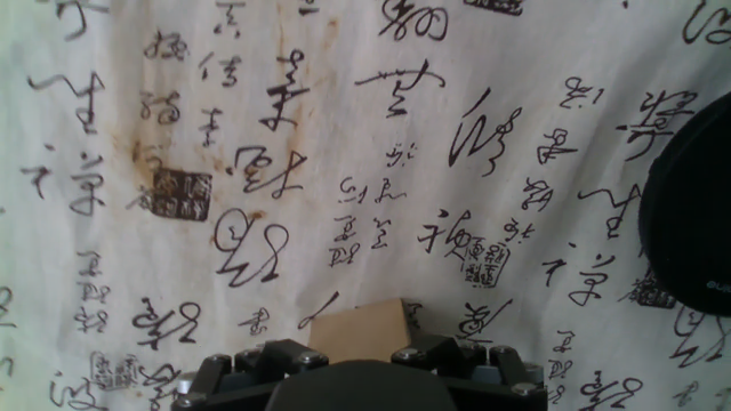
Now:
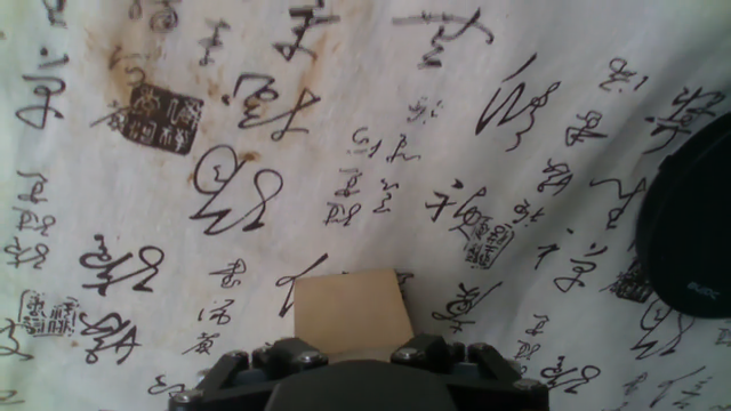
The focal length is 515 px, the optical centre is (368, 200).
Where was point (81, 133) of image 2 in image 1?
[120, 214]
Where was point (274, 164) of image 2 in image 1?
[278, 219]
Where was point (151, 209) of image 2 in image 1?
[184, 270]
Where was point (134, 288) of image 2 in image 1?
[180, 340]
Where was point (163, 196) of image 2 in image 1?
[192, 258]
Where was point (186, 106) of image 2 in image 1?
[198, 181]
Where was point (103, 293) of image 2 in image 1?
[155, 348]
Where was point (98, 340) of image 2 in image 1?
[158, 389]
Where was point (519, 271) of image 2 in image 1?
[528, 289]
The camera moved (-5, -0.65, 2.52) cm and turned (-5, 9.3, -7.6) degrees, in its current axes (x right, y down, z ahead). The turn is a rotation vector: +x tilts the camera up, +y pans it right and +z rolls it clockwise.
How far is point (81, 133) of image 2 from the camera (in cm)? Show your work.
Match in image 1: (120, 214)
Lens distortion: small
With the camera's turn undone = (120, 214) rotated by (5, -9.3, 7.6) degrees = (9, 126)
Shift in x = 9 - 81 = -72 px
Pixels from centre = 9 - 368 = -359 px
Depth = (focal length * move right - pixels from centre * move ahead) / shift = (515 * (-5) - (-359) * 2.52) / (-72) = (-2575 - (-904.68)) / (-72) = -1670.32 / (-72) = 23.2 cm
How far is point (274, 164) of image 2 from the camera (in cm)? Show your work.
Match in image 1: (278, 219)
Lens distortion: small
With the camera's turn undone = (278, 219) rotated by (5, -9.3, 7.6) degrees = (190, 156)
Shift in x = 190 - 274 = -84 px
Pixels from centre = 190 - 368 = -178 px
Depth = (focal length * move right - pixels from centre * move ahead) / shift = (515 * (-5) - (-178) * 2.52) / (-84) = (-2575 - (-448.56)) / (-84) = -2126.44 / (-84) = 25.3 cm
